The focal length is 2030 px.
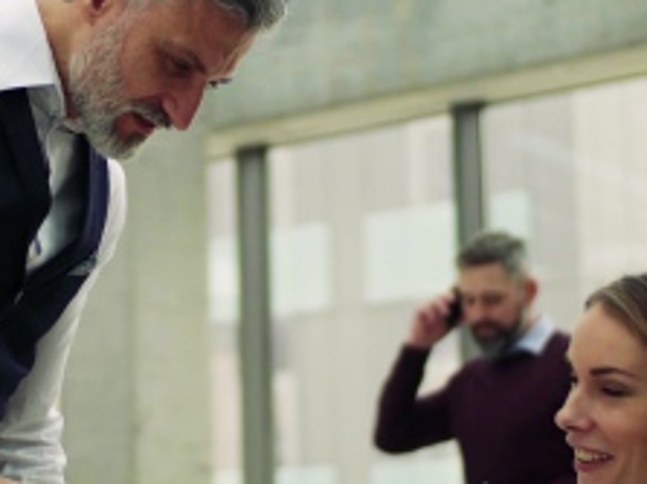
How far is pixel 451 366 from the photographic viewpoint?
7.41 metres

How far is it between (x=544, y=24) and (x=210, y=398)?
2.25m

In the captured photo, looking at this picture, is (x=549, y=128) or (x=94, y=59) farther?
(x=549, y=128)

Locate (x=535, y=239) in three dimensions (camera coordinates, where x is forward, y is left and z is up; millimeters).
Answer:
(7229, -745, 9)

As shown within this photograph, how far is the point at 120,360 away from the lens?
799cm

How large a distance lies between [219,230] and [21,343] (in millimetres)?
6452

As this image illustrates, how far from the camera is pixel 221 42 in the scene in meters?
1.73

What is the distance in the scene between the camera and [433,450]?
7560 millimetres

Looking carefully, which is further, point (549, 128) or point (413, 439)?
point (549, 128)

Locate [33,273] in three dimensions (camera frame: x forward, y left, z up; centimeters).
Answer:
(177, 26, -3)

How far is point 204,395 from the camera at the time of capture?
8.09 meters

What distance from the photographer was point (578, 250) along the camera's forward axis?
7.12 metres

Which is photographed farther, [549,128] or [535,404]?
[549,128]

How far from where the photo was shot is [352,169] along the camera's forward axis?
7.89m

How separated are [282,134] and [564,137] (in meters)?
1.26

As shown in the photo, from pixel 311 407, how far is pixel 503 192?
122 cm

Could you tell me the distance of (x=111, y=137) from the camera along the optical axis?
179 cm

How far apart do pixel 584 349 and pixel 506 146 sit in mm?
5373

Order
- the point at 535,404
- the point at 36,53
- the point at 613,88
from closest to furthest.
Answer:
the point at 36,53 < the point at 535,404 < the point at 613,88

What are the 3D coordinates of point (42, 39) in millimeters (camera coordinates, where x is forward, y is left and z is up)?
(1745, 243, 175)

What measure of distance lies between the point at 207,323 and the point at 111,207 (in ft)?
20.6

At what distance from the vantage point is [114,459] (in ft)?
26.1

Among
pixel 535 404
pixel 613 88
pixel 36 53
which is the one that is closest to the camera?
pixel 36 53
